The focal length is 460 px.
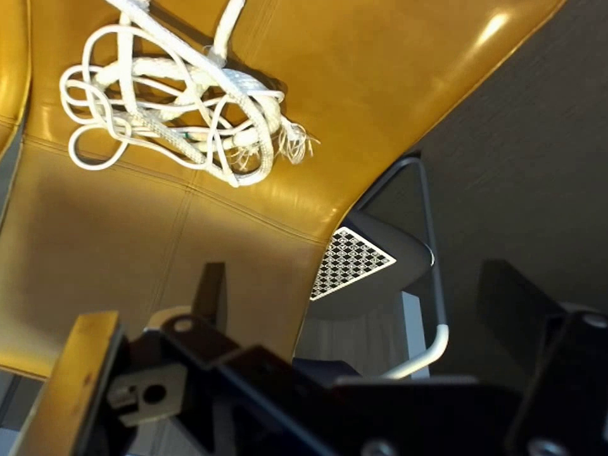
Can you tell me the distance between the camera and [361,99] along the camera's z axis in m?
0.521

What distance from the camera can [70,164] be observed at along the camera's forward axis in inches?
21.42

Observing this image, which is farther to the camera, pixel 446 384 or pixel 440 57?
pixel 440 57

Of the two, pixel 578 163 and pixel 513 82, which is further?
pixel 578 163

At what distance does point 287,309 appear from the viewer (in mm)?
619

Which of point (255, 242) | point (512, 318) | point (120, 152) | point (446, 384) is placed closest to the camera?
point (446, 384)

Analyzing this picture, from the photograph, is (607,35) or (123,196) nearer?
(123,196)

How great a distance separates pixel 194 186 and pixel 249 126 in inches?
4.58

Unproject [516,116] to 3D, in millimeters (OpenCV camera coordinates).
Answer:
(640, -337, 1459)

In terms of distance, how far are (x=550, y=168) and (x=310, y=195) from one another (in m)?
1.288

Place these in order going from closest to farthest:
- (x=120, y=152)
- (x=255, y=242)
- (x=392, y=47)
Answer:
(x=392, y=47), (x=120, y=152), (x=255, y=242)

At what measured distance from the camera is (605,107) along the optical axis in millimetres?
1430

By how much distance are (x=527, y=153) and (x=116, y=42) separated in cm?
142.8

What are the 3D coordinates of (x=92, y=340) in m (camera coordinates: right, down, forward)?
(-0.049, 0.026, 0.104)

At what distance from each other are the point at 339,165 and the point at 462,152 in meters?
1.099

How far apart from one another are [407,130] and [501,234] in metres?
1.488

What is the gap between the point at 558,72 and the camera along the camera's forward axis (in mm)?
1346

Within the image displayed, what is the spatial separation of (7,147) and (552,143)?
5.027ft

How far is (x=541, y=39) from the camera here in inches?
50.14

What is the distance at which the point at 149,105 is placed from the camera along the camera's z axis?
1.720 feet

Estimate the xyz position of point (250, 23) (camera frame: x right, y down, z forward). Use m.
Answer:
(-0.054, -0.204, 0.459)

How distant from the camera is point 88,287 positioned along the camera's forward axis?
51.8 cm

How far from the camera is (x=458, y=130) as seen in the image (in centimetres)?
150.6
